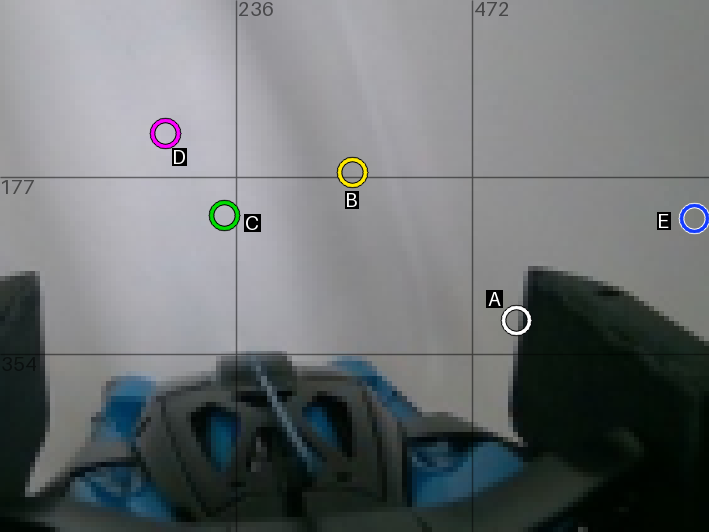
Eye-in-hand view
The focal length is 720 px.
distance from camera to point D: 24 cm
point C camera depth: 24 cm
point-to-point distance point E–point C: 19 cm
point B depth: 26 cm
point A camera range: 28 cm
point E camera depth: 32 cm
